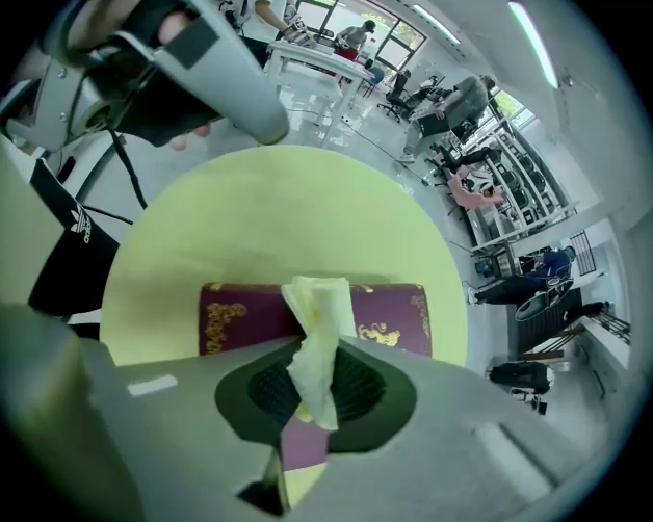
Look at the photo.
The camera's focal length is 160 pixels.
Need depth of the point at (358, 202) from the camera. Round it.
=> 23 cm
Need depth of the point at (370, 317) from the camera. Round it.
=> 13 cm
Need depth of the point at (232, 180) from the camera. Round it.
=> 16 cm
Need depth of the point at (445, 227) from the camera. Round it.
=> 186 cm
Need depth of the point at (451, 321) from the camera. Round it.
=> 25 cm
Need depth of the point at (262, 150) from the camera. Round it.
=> 19 cm
